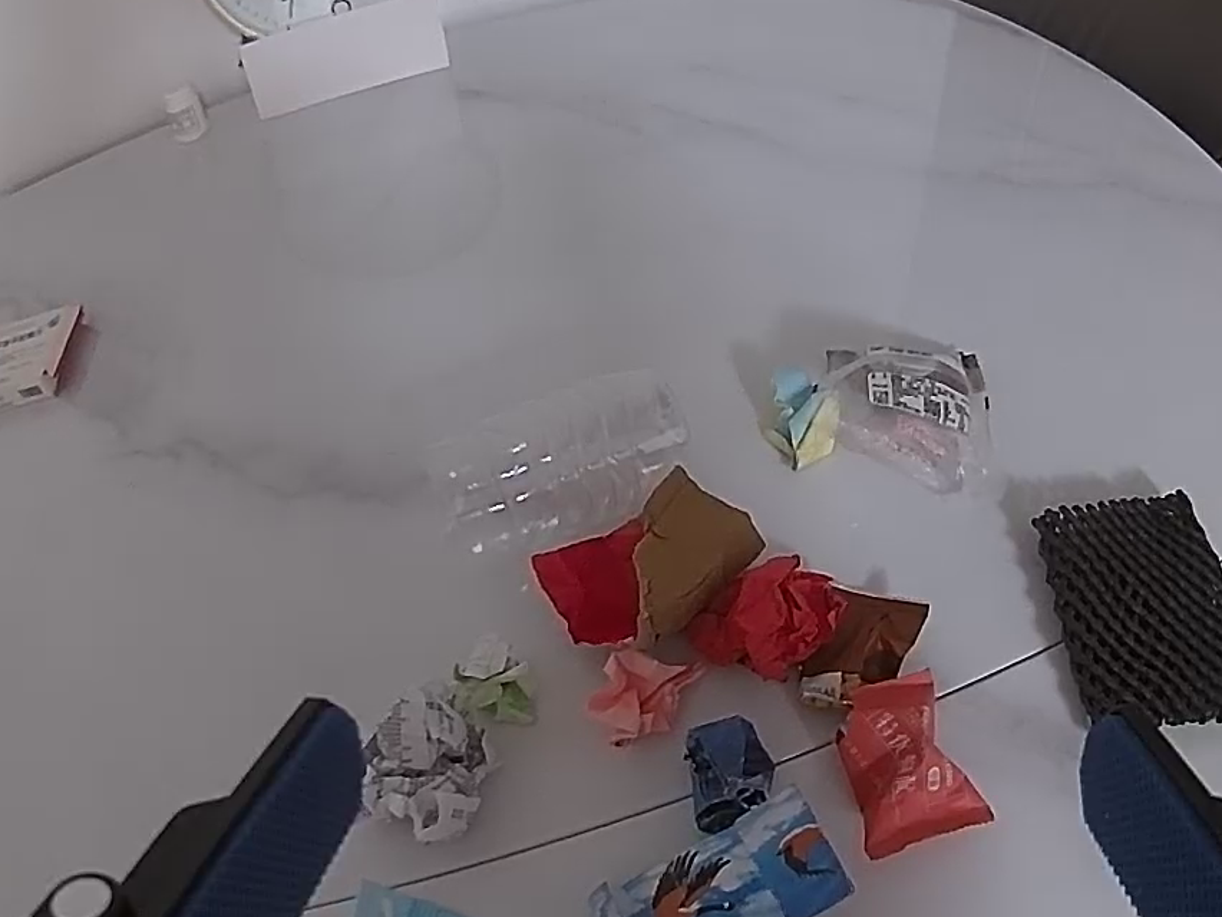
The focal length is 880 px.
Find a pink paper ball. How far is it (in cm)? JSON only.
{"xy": [643, 693], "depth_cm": 37.3}
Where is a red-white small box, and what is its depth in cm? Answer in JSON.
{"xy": [12, 363], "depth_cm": 50.2}
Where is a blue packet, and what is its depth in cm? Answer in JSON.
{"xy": [725, 894], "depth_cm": 31.0}
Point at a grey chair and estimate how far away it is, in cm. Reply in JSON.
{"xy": [1095, 19], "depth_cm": 80.1}
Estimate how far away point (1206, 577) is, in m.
0.401
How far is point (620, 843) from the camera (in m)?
0.348
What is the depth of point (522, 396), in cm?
49.5
